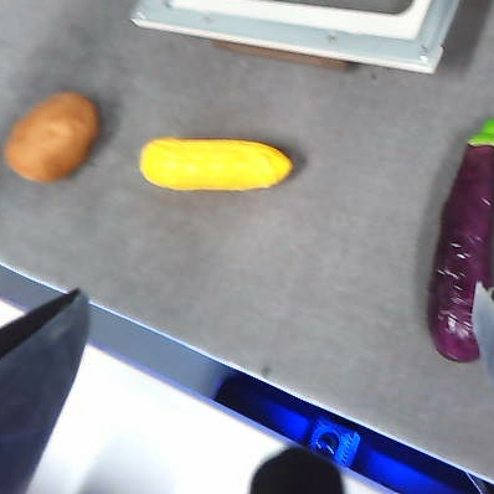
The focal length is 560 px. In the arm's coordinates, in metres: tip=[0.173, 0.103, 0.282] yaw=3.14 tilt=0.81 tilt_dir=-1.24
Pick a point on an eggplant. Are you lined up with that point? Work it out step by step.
Eggplant: at (466, 241)
Where the gripper would land if lowered straight down: (422, 380)
Offset right in the picture ≈ 0.039 m
Offset up in the picture ≈ 0.081 m
Picture right, in the arm's axes = (cos(yaw), sin(yaw)) = (cos(3.14), sin(3.14)) = (-1.000, 0.002)
Picture up, in the arm's axes = (-sin(yaw), cos(yaw)) = (-0.002, -1.000)
Move = offset right × picture right + offset up × picture up = 0.039 × (-1.000, 0.002) + 0.081 × (-0.002, -1.000) = (-0.039, -0.081) m
New position = tip + move = (0.173, 0.103) + (-0.039, -0.081) = (0.134, 0.022) m
Distance to move = √((-0.039)² + (-0.081)²) = 0.090 m
Lined up (within 0.02 m)? 0.090 ≥ 0.02, so no
